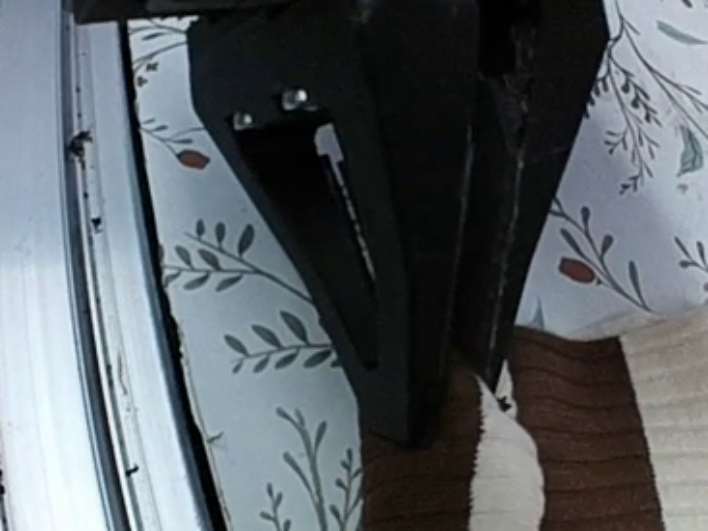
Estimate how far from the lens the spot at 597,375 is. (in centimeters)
Depth: 13.9 centimeters.

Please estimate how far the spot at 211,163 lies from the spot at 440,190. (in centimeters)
Around 9.0 centimeters, point to point.

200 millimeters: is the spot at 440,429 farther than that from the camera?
No.

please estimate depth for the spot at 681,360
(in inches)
Maybe 5.5 inches.

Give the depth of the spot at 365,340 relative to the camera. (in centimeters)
Approximately 11.9 centimeters.

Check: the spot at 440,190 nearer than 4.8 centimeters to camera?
No.

